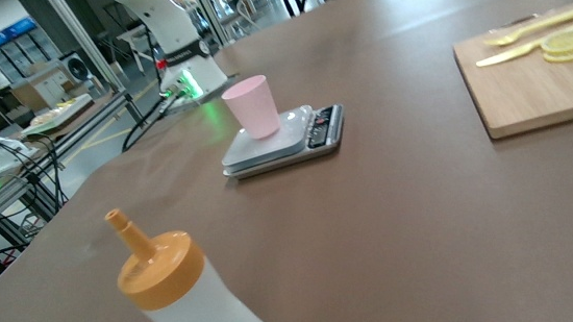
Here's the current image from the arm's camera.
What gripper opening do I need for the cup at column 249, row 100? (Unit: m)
0.063 m

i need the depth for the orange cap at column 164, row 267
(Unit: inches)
9.2 in

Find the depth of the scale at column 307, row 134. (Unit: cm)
64.8 cm

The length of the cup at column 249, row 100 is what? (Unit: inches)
4.0 in

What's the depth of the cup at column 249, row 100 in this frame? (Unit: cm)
61.8 cm

